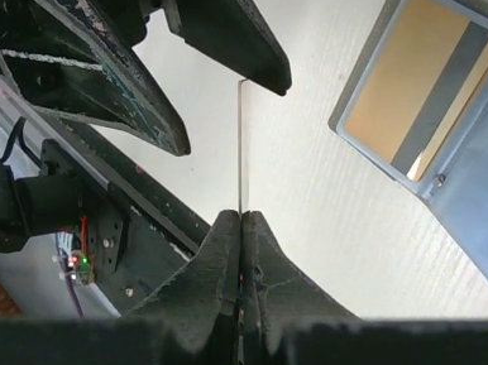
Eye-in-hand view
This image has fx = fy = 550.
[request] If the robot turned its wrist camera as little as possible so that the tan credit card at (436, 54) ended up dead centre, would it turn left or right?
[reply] Right.
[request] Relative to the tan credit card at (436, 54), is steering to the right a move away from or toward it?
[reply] Toward.
